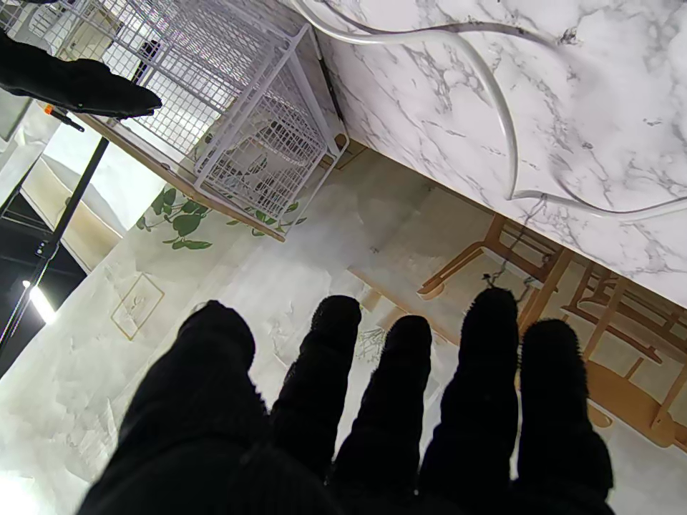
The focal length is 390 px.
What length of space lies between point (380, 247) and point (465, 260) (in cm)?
16.2

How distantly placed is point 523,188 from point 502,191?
3.6cm

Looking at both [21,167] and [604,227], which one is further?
[21,167]

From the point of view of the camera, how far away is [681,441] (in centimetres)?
51.6

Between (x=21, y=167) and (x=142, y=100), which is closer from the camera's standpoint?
(x=142, y=100)

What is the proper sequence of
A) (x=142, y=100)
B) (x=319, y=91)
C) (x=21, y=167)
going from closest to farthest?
(x=142, y=100), (x=319, y=91), (x=21, y=167)

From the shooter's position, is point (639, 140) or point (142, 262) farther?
point (142, 262)

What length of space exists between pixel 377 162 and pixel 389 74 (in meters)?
0.523

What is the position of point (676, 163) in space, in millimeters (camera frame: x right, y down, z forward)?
(190, -54, 217)

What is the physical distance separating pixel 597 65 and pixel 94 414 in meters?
1.007

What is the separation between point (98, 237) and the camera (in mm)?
2400

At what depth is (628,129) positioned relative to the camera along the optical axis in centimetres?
21.8

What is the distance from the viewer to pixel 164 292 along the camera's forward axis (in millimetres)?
881

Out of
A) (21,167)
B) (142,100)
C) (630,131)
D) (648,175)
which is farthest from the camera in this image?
(21,167)

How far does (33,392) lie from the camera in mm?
904

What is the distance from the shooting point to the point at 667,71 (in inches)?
6.81

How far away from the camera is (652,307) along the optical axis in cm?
61.2

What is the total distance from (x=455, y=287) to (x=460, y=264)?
4.8 cm

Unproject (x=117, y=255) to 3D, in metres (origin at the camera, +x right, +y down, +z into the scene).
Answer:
(-0.554, -0.003, 0.976)

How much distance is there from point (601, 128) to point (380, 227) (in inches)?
21.86

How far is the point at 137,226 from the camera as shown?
0.991 metres

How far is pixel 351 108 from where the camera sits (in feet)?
1.534

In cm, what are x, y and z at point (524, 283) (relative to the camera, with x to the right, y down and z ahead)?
(31.6, 4.6, 66.7)
